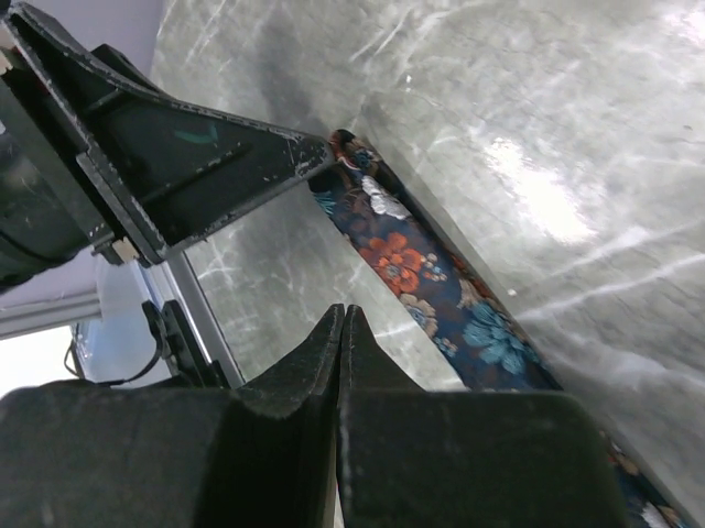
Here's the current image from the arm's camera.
Based on this photo, what's the distance between the point at <139, 466> and the point at <241, 158> in millimetres?

163 mm

Give the depth of the point at <241, 158> relative to the camera. (Unit: millimetres)

179 mm

Using depth, how far is the point at <339, 370> from the point at <511, 327> in millimetres?

99 mm

What's the z-distance of the point at <339, 370> from the camera in millimetres?

91 mm

